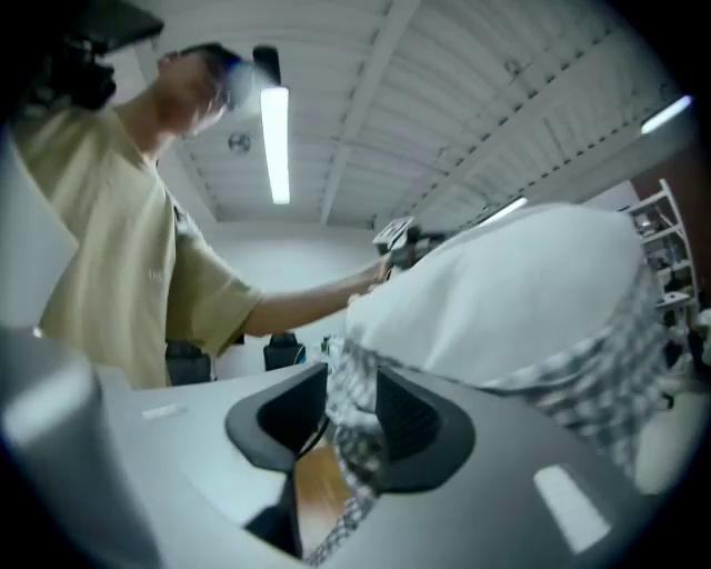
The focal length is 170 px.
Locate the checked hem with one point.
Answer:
[358,390]

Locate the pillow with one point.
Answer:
[511, 295]

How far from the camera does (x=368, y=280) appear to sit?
0.318m
